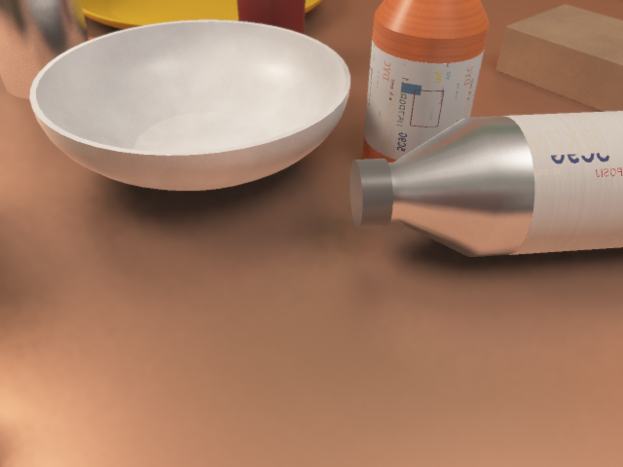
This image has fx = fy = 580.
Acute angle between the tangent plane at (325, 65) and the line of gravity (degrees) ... 14 degrees
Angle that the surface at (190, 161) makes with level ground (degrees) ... 86 degrees
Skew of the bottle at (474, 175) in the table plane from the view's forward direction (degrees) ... 83 degrees
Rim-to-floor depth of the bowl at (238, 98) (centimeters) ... 4.3 centimeters
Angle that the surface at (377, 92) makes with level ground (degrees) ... 90 degrees
